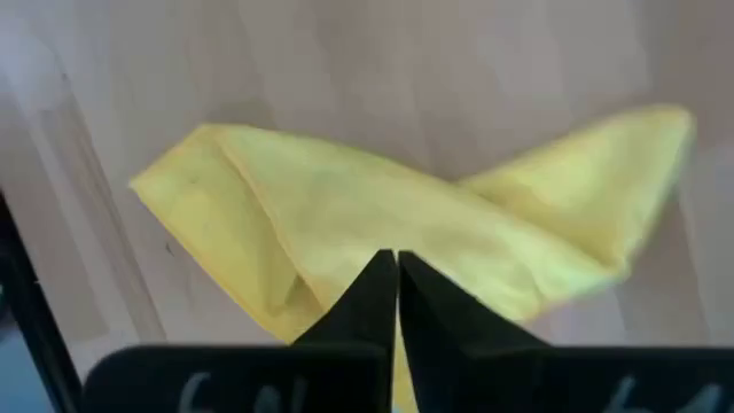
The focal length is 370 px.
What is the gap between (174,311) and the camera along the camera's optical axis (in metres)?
0.288

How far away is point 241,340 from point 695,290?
1.018ft

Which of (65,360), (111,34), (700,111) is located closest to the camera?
(700,111)

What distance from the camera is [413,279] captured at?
0.086m

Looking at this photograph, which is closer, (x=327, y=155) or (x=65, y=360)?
(x=327, y=155)

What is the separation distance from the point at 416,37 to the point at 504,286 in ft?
0.543

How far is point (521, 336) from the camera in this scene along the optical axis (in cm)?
6.2

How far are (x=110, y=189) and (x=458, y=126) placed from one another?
0.255 m

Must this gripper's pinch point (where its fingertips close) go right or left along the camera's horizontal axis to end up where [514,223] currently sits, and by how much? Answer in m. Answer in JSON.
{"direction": "right", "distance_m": 0.080}

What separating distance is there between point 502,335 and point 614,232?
21.0 cm

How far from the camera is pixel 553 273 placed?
230mm

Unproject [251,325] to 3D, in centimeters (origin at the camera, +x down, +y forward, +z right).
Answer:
(8.9, 28.1, -8.6)

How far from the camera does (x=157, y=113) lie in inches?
10.42

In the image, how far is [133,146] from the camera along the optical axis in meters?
0.271

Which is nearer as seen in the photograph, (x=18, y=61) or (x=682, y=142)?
(x=682, y=142)

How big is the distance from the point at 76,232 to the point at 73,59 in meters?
0.128

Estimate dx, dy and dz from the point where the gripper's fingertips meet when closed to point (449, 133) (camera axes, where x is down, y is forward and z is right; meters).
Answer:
(-0.065, 0.132, 0.042)

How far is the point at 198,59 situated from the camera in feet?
0.836

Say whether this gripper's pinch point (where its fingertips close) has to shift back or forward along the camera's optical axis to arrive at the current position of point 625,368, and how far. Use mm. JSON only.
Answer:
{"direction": "back", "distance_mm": 73}

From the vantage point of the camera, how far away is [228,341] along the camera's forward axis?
0.937ft

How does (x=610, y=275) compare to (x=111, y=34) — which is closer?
(x=610, y=275)

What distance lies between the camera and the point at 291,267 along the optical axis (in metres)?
0.261

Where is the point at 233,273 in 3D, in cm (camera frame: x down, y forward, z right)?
(4.6, 25.8, -9.1)

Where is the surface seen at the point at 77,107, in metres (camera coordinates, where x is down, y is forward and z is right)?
(-0.073, 0.273, -0.212)

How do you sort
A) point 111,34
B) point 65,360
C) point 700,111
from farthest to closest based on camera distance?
point 65,360 → point 111,34 → point 700,111

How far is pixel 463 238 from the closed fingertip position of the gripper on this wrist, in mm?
137

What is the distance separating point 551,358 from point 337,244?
0.721ft
